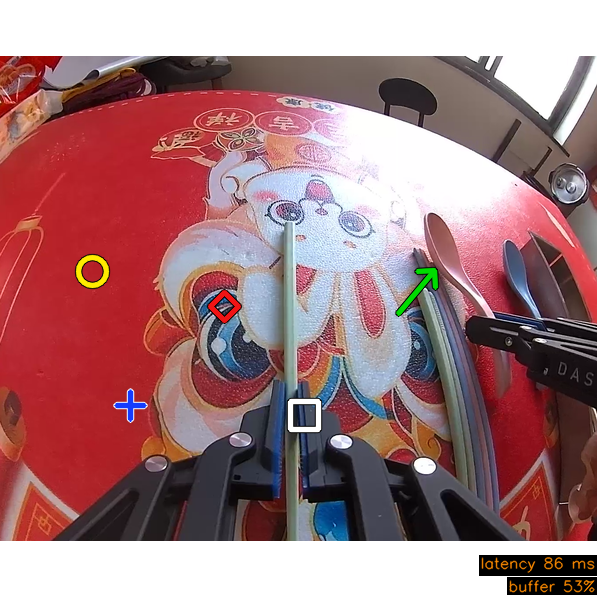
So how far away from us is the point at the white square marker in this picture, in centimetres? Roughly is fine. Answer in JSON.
{"result_cm": 9}
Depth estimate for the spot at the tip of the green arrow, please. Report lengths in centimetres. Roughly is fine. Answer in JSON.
{"result_cm": 19}
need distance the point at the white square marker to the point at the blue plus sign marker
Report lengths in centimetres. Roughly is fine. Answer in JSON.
{"result_cm": 9}
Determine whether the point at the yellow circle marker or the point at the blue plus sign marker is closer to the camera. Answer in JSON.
{"result": "point at the blue plus sign marker"}
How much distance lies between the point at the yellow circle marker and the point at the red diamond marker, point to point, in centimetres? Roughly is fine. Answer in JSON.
{"result_cm": 10}
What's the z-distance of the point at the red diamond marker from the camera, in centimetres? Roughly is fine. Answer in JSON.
{"result_cm": 15}
